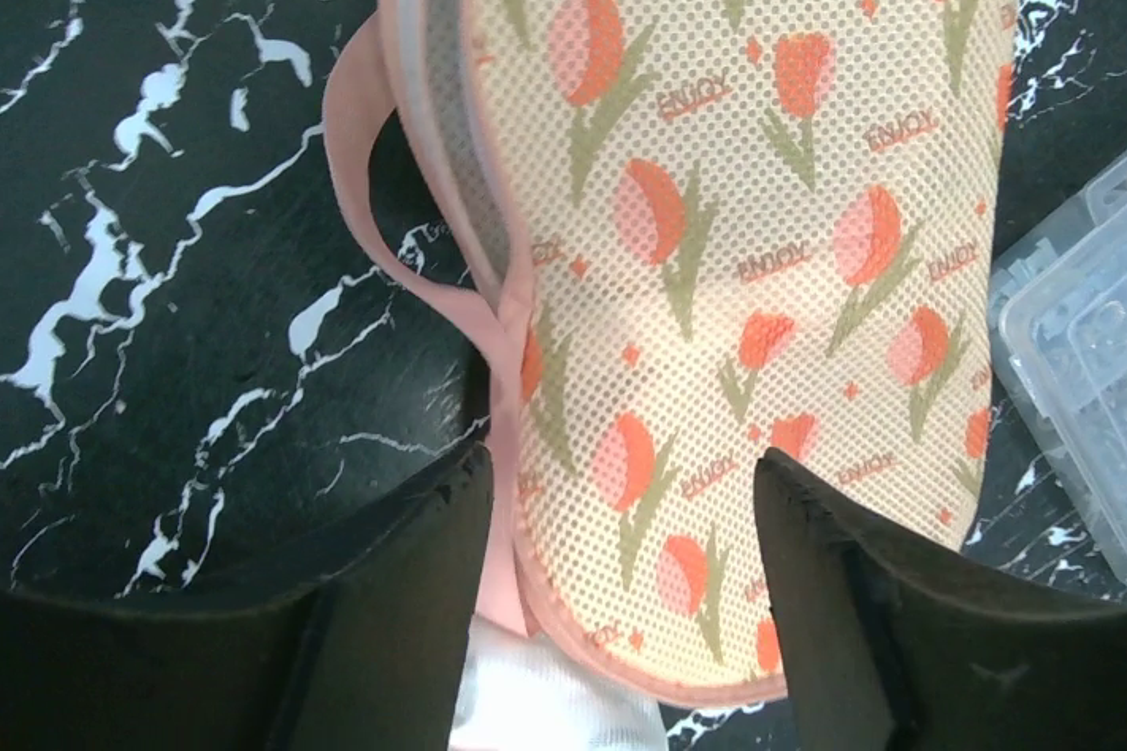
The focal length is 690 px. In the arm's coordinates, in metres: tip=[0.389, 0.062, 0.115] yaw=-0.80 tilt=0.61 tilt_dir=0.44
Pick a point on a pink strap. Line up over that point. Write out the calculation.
Pink strap: at (360, 102)
Going straight down, the gripper lands at: (579, 378)
Error right in the picture ≈ -0.058 m
Error up in the picture ≈ 0.078 m
Picture right, in the arm's axes = (cos(yaw), sin(yaw)) = (cos(-0.80), sin(-0.80)) = (0.697, -0.717)
Picture up, in the arm's axes = (-sin(yaw), cos(yaw)) = (0.717, 0.697)
Move = error right × picture right + error up × picture up = -0.058 × (0.697, -0.717) + 0.078 × (0.717, 0.697) = (0.015, 0.096) m
Target = tip + move = (0.389, 0.062) + (0.015, 0.096) = (0.404, 0.158) m
Length of the move = √(0.015² + 0.096²) = 0.097 m
Already lined up (within 0.02 m)? 0.097 ≥ 0.02, so no
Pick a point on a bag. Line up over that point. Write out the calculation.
Bag: at (706, 156)
Going straight down, the gripper lands at: (579, 378)
Error right in the picture ≈ 0.038 m
Error up in the picture ≈ 0.063 m
Picture right, in the arm's axes = (cos(yaw), sin(yaw)) = (cos(-0.80), sin(-0.80)) = (0.697, -0.717)
Picture up, in the arm's axes = (-sin(yaw), cos(yaw)) = (0.717, 0.697)
Move = error right × picture right + error up × picture up = 0.038 × (0.697, -0.717) + 0.063 × (0.717, 0.697) = (0.072, 0.017) m
Target = tip + move = (0.389, 0.062) + (0.072, 0.017) = (0.461, 0.079) m
Length of the move = √(0.072² + 0.017²) = 0.074 m
Already lined up (within 0.02 m)? 0.074 ≥ 0.02, so no
